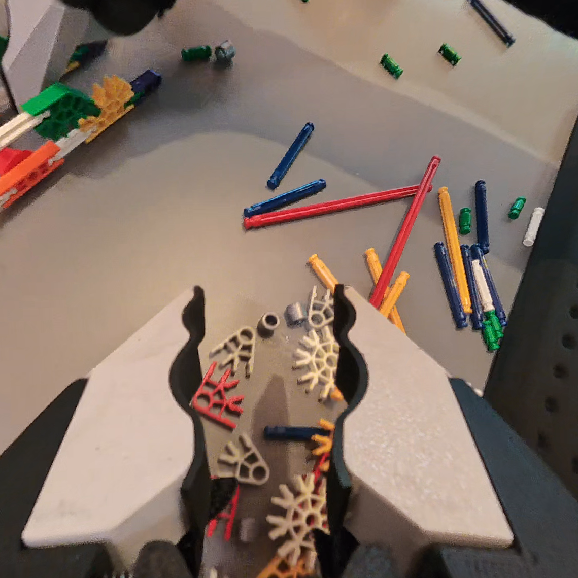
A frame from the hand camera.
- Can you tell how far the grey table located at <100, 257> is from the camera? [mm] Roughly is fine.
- 196 mm
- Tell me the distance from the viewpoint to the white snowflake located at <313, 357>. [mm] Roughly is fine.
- 204 mm
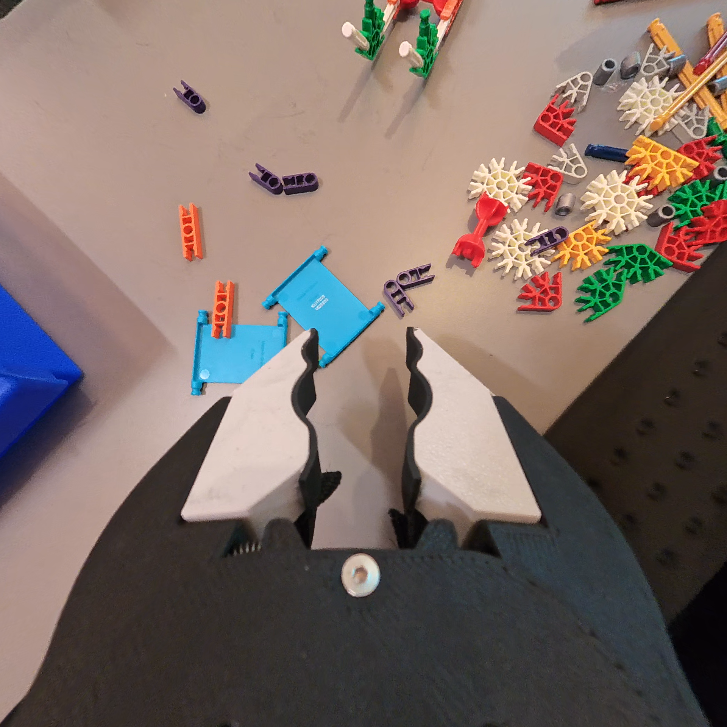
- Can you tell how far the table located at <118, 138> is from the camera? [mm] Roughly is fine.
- 220 mm
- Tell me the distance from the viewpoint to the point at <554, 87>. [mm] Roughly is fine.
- 205 mm
